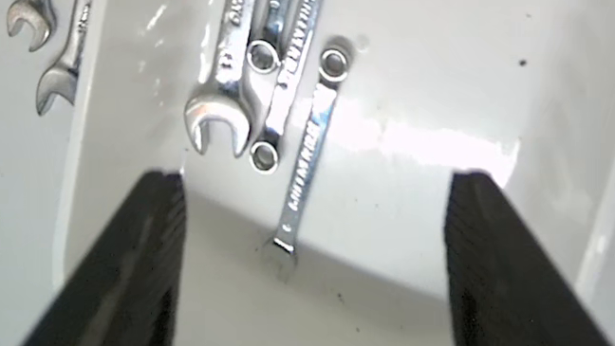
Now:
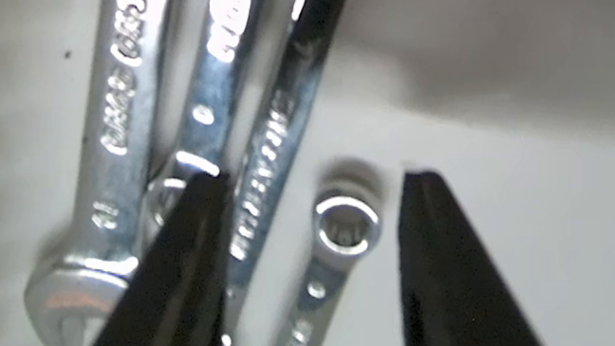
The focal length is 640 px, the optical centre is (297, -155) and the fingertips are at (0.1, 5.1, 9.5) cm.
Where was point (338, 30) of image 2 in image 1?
out of view
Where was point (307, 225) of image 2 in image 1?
[318, 68]
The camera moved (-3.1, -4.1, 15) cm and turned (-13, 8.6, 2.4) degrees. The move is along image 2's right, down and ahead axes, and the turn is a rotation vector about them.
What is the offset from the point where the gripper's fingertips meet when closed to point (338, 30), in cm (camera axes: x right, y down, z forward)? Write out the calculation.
In image 1: out of view, so can't triangulate
Depth ~ 10.9 cm
Right of the camera ~ 0.7 cm
Down from the camera ~ 3.0 cm
From the fingertips = (right, down, depth) - fingertips = (0.7, 3.0, 10.9) - (0.1, 5.1, 9.5) = (0.6, -2.1, 1.4) cm
Would the fingertips close on that exact spot? no
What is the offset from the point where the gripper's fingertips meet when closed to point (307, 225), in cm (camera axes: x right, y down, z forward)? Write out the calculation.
In image 1: (318, 68)
Lens distortion: small
Without the rotation = (318, 68) rotated by (13, -8.6, -2.4) degrees = (229, -84)
Parallax in y = -84 - 225 = -309 px
Pixels from centre = -84 - (-155) = 71 px
Depth = (focal length * move down - pixels from centre * move ahead) / parallax = (640 * (-4.1) - 71 * 15) / (-309) = (-2624 - 1065) / (-309) = -3689 / (-309) = 11.9 cm
Right of the camera ~ 0.2 cm
Down from the camera ~ 6.6 cm
From the fingertips = (right, down, depth) - fingertips = (0.2, 6.6, 11.9) - (0.1, 5.1, 9.5) = (0.1, 1.5, 2.4) cm
Would the fingertips close on that exact spot? no
